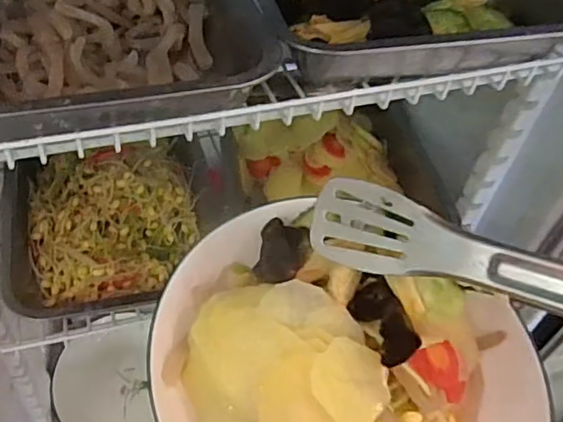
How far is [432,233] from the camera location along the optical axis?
0.284 meters

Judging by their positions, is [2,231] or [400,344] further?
[2,231]

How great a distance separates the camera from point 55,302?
513mm

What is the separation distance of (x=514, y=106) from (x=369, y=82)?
181mm

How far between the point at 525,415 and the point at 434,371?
2.03 inches

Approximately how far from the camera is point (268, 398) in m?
0.296

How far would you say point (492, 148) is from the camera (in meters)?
0.571

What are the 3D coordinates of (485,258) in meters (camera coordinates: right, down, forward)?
(0.083, 0.019, 0.270)

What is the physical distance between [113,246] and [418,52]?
32.9cm

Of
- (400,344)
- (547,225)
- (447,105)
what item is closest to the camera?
(400,344)

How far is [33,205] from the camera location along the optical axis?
0.548m

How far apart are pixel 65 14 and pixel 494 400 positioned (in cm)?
35.0

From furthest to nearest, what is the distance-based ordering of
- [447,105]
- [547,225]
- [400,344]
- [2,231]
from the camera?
[447,105]
[547,225]
[2,231]
[400,344]

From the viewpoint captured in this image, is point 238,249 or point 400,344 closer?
point 400,344

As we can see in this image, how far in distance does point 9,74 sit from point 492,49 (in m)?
0.332

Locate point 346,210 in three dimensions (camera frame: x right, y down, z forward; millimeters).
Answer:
(31, -2, 310)

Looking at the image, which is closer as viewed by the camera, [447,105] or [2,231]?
[2,231]

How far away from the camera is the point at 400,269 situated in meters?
0.291

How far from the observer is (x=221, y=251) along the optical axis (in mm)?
365

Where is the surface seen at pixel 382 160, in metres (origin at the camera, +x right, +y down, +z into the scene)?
(0.105, -0.059, 0.672)

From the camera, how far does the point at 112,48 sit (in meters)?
0.394

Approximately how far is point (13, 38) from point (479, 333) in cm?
34.7

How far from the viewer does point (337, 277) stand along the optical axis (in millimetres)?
321
